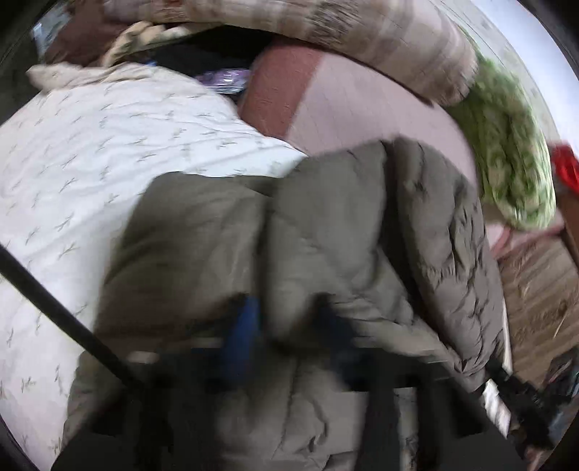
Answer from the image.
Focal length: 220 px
Estimate how far from the lens the white leaf-print quilt at [119, 152] is. Reply in plain English.
Around 19.6 cm.
Tell me the distance from the viewpoint to the pink mattress sheet at [361, 108]. Reply in plain English.
The pink mattress sheet at [361, 108] sits about 30.1 cm away.
Where along the depth axis is pixel [295, 347], counting from the camera? Reply in plain English.
I'd estimate 10.2 cm.
